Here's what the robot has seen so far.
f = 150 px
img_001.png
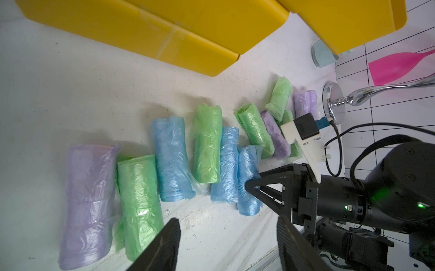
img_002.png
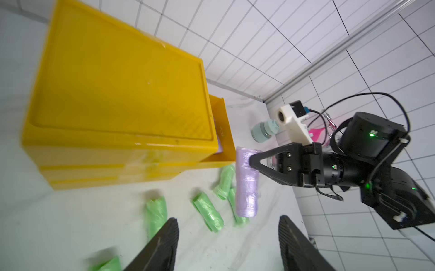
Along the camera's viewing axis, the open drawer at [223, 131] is 419mm out.
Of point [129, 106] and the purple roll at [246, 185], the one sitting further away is the purple roll at [246, 185].
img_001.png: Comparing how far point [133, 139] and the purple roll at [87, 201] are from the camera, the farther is point [133, 139].
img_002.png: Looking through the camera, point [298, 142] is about 252mm away.
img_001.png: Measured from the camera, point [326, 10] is 138mm away.
